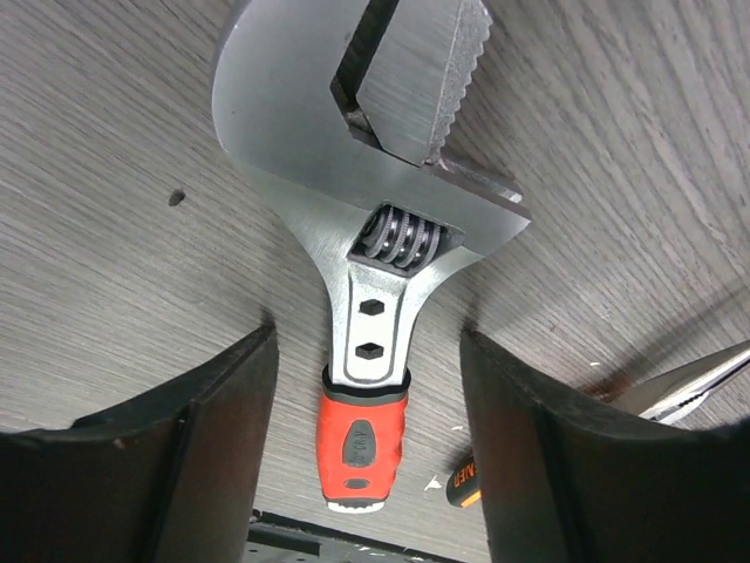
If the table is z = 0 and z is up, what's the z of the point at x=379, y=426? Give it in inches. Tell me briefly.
Measured up from the table, the point at x=379, y=426 is at 0.6 in.
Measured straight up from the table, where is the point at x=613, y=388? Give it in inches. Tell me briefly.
Measured up from the table, the point at x=613, y=388 is at 0.0 in.
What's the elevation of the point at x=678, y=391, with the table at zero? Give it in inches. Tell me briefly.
Relative to the table, the height of the point at x=678, y=391 is 0.7 in.
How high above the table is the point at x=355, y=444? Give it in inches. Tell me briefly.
The point at x=355, y=444 is 0.6 in above the table.
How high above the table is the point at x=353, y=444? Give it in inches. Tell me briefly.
The point at x=353, y=444 is 0.6 in above the table.
